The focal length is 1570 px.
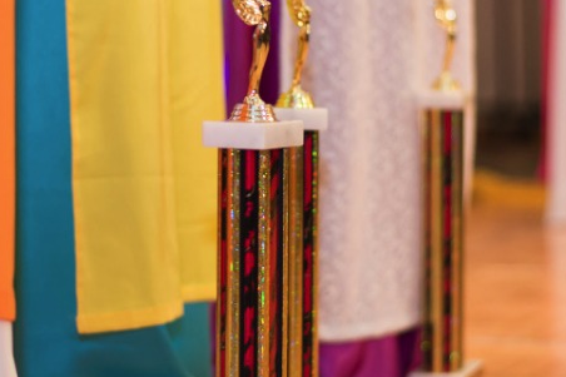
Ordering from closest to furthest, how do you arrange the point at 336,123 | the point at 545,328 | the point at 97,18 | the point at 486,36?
the point at 97,18 < the point at 336,123 < the point at 545,328 < the point at 486,36

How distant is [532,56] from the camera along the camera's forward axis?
11.4 meters

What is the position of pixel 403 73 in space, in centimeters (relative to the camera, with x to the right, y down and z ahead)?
(24, -23, 317)

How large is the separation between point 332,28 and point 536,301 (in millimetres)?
1762

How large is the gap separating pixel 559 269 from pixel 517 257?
343 mm

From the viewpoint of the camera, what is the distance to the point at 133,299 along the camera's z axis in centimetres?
237

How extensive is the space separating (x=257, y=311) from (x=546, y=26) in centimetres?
482

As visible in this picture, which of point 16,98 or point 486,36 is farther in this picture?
point 486,36

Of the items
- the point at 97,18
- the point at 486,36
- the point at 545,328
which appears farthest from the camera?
the point at 486,36

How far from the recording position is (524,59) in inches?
449

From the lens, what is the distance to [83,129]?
2339 mm

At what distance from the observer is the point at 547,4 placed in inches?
259

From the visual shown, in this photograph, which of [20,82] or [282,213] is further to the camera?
[20,82]

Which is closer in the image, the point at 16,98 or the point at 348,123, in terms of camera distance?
the point at 16,98

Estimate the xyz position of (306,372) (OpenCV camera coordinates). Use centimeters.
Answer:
(4, 28, 238)

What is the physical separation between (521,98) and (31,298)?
30.5ft

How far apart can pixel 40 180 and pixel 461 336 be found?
1.19 metres

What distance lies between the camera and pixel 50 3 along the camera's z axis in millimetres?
2338

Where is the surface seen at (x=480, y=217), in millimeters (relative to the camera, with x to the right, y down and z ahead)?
(872, 127, 6968)

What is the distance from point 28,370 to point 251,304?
0.68 metres

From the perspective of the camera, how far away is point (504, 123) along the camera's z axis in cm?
1092

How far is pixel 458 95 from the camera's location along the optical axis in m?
3.18

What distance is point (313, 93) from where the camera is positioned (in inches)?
116
